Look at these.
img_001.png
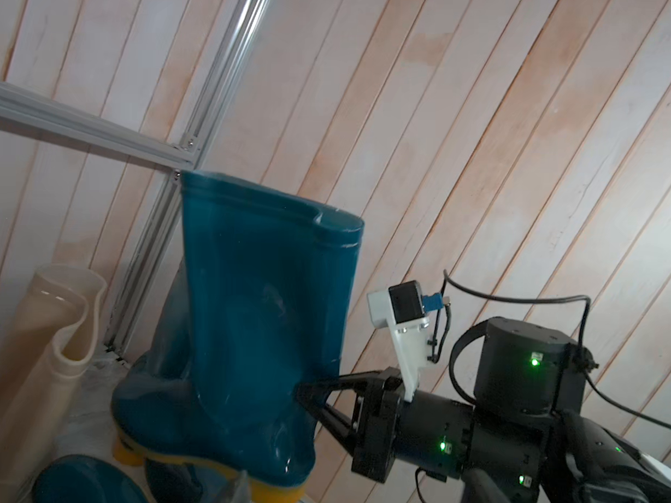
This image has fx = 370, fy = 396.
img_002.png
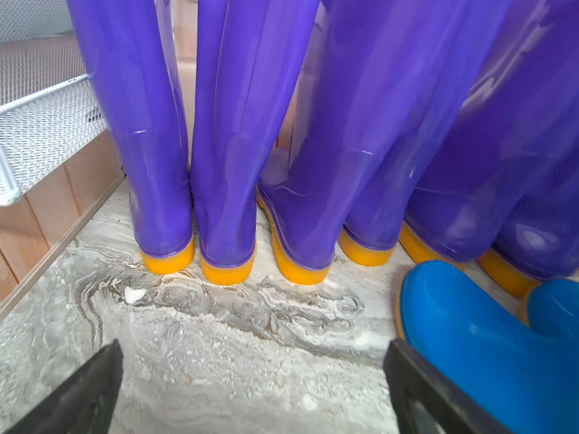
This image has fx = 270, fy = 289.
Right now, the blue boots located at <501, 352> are 215 mm from the gripper tips.
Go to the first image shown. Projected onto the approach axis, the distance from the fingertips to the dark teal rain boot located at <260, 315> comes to 204 mm.
